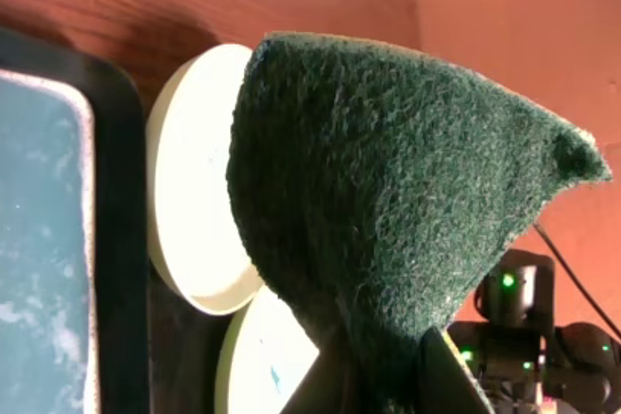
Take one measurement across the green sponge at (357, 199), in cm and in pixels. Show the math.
Physical size ~ 5.4 cm
Endpoints: (236, 109), (474, 287)
Size in pixels = sqrt((474 - 236)**2 + (287 - 109)**2) = 297 px
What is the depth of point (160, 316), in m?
0.32
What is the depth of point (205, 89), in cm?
34.5
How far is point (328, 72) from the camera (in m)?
0.08
